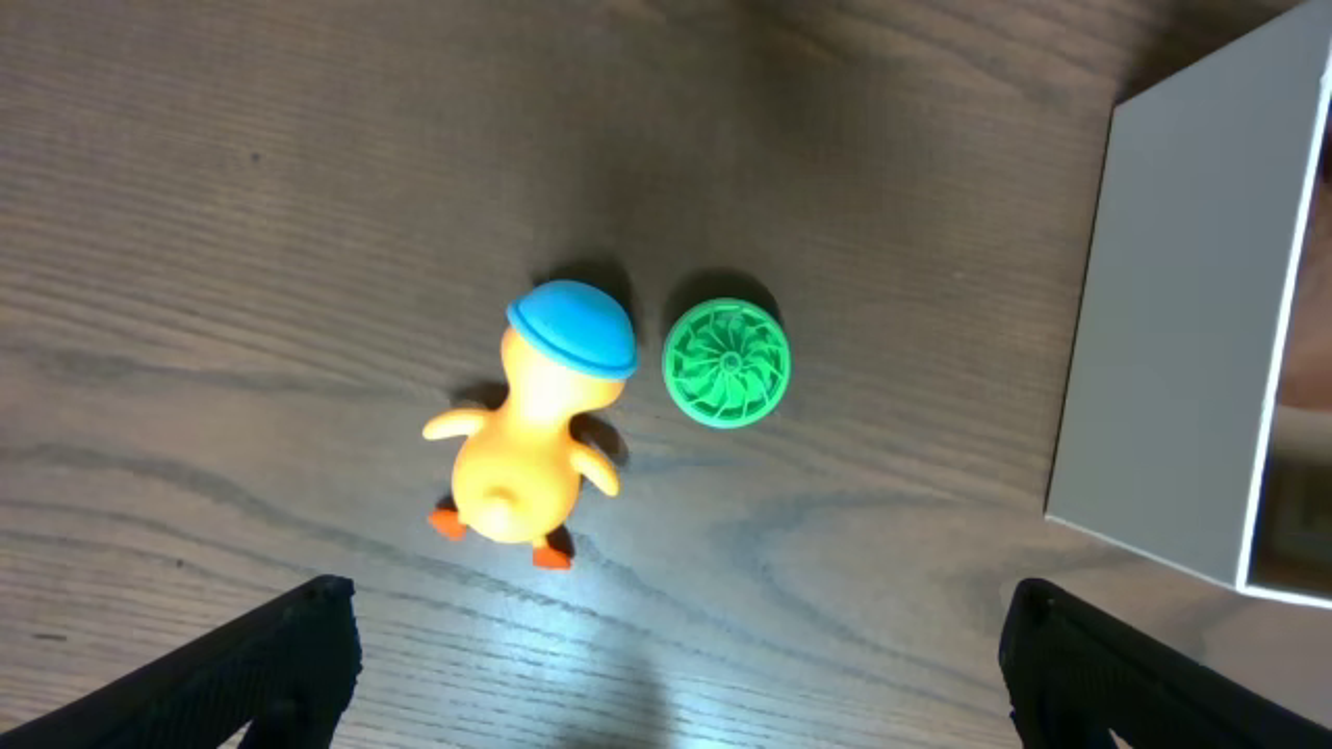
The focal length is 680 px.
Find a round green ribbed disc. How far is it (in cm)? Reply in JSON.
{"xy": [729, 350], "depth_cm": 26.8}
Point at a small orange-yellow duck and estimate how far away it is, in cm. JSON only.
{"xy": [525, 465], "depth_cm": 25.3}
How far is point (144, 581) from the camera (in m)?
0.29
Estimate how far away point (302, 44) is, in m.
0.29
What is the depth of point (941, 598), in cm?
30.1
